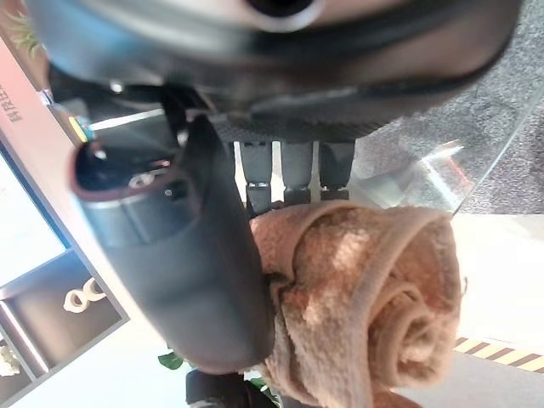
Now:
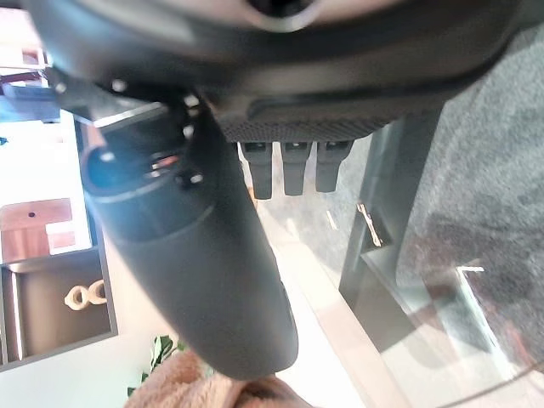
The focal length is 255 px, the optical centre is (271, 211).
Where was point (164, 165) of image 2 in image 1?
moved
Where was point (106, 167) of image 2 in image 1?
moved
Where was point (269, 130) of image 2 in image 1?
on the gripper
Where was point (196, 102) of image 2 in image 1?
on the gripper
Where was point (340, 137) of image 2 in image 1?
on the gripper
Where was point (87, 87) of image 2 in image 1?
on the gripper
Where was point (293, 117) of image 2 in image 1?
on the gripper
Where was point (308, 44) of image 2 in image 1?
on the gripper
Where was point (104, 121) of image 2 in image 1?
on the gripper
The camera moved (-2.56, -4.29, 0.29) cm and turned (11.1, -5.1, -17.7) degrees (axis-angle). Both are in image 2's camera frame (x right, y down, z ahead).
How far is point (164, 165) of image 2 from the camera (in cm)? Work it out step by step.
Same point in image 1: it moved, so can't triangulate
Depth by eye ≈ 6.2 cm
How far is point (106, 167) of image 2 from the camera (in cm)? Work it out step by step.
Same point in image 1: it moved, so can't triangulate
Depth by eye ≈ 6.0 cm
